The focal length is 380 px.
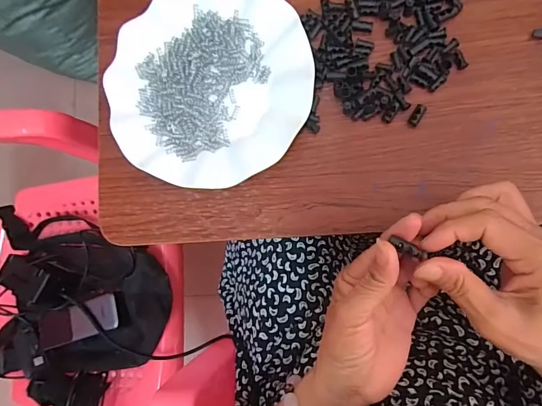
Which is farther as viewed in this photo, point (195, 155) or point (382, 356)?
point (195, 155)

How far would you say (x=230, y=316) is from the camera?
0.562 m

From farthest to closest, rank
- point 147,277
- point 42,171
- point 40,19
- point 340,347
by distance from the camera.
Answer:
point 42,171, point 40,19, point 147,277, point 340,347

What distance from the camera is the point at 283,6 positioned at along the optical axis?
0.342 meters

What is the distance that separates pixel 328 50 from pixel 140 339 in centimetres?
47.0

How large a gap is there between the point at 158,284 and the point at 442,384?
40.9 centimetres

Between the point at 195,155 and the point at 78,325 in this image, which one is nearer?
the point at 195,155

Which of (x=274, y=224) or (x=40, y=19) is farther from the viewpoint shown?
(x=40, y=19)

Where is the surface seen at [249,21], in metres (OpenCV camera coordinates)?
(-0.019, -0.166, 0.359)

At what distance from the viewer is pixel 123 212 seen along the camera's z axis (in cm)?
38.0

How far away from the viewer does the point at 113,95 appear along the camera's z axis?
36.9 centimetres

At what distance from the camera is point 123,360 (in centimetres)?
63.0

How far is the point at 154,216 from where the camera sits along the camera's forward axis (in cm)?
37.6

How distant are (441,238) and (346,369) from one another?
0.360 ft

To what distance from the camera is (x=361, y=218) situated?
333 mm

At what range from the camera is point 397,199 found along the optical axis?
0.326 metres

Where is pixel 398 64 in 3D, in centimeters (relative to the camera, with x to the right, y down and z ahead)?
(11.5, -12.3, 33.5)

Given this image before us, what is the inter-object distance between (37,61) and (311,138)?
2.886 ft

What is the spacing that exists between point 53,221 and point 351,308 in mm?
576

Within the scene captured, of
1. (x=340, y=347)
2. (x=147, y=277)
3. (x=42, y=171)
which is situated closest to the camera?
(x=340, y=347)

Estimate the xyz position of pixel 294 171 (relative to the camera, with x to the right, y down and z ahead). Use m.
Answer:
(0.022, -0.029, 0.352)

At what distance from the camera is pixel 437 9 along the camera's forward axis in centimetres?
33.0

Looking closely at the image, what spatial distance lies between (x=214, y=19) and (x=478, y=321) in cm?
33.3
